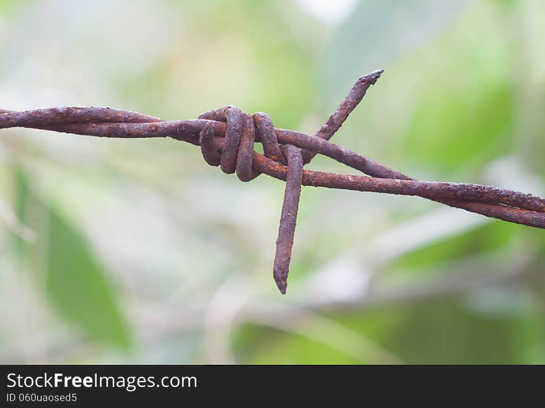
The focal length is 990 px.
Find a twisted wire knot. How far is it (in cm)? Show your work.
Location: (245, 172)
Opposite edges: (226, 107), (284, 292)
Apparent size = √((284 − 226)² + (292 − 107)²) = 194 px
Physical size ≈ 2.7 cm
Depth = focal length × physical size ÷ apparent size = 990 × 2.7 ÷ 194 = 13.8 cm
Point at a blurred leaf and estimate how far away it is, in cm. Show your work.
Location: (74, 274)
Opposite edges: (15, 173), (121, 347)
Apparent size = √((121 − 15)² + (347 − 173)²) = 204 px
Physical size ≈ 5.9 cm
Depth = focal length × physical size ÷ apparent size = 990 × 5.9 ÷ 204 = 28.6 cm
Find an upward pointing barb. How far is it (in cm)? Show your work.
Location: (344, 110)
Opposite edges: (303, 162), (379, 69)
Apparent size = √((379 − 303)² + (162 − 69)²) = 120 px
Physical size ≈ 1.7 cm
Depth = focal length × physical size ÷ apparent size = 990 × 1.7 ÷ 120 = 14.0 cm
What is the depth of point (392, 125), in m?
0.392
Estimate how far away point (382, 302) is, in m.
0.307
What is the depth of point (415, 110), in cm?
37.6
